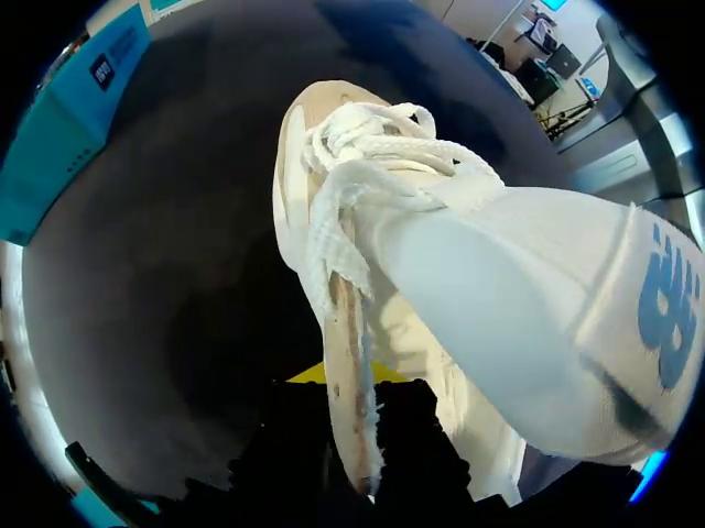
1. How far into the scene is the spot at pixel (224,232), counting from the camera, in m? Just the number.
0.142
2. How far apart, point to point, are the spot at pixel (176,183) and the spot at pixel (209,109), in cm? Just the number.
8.3
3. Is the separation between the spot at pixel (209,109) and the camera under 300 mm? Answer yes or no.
yes
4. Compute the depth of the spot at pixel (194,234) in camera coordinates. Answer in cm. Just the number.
13.7
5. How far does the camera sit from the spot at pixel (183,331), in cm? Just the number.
12.7
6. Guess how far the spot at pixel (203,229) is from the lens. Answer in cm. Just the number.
13.9
